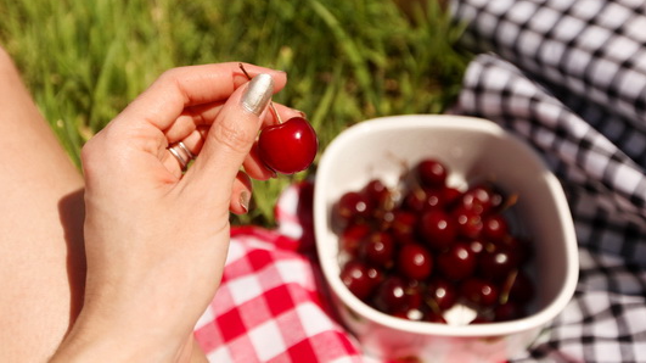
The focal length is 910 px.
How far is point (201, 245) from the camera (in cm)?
30.7
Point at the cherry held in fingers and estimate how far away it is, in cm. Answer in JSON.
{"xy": [287, 143], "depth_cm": 34.6}
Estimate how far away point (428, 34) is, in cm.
48.2
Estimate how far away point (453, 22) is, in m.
0.480
